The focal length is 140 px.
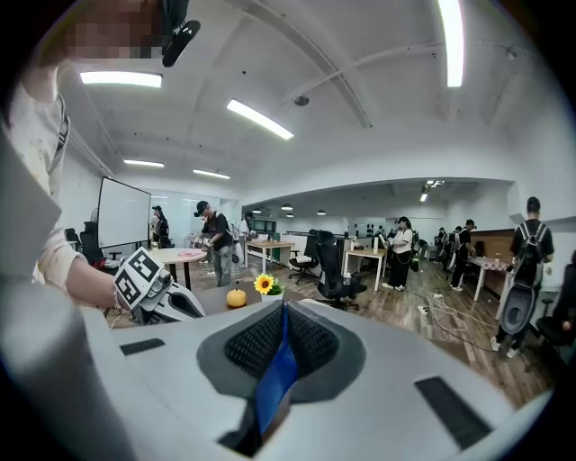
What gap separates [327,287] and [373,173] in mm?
2202

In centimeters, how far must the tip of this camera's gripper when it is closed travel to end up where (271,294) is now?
51.6

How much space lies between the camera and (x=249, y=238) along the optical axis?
12.541ft

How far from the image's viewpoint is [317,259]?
110.27 inches

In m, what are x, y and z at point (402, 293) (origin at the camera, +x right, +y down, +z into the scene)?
(2.208, 1.142, 2.028)

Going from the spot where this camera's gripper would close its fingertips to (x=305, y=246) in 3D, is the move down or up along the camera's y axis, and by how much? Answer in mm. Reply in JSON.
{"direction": "down", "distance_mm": 226}

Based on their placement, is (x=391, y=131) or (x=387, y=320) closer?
(x=387, y=320)

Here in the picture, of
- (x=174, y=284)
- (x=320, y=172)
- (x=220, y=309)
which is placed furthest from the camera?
(x=320, y=172)

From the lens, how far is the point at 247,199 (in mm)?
5364

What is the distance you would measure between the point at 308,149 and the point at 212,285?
3.83 metres

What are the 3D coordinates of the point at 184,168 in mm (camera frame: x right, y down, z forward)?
(-3779, -2421, 4027)

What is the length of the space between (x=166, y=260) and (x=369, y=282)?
11.943 ft

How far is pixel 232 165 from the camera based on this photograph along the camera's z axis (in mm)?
4739

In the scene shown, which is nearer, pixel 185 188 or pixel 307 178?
pixel 307 178

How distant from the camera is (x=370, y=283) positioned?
2685 millimetres

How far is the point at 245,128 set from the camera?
9.128 feet

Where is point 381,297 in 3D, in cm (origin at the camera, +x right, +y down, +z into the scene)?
(166.7, 112.5, 202.3)

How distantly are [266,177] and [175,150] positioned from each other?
10.591 ft

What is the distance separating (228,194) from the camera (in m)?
5.23

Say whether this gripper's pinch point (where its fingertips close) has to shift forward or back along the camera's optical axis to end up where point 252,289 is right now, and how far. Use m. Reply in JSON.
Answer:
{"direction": "forward", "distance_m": 0.694}

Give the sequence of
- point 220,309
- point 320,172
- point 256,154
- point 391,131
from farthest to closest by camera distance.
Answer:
point 256,154 → point 320,172 → point 391,131 → point 220,309

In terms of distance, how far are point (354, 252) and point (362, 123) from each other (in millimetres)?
2636

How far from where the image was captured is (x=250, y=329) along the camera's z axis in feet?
0.21

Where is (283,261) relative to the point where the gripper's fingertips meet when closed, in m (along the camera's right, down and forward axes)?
(-0.124, 0.715, 3.699)

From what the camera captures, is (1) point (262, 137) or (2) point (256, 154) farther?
(2) point (256, 154)

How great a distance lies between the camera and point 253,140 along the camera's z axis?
130.44 inches

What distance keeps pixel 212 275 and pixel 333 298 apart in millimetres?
2739
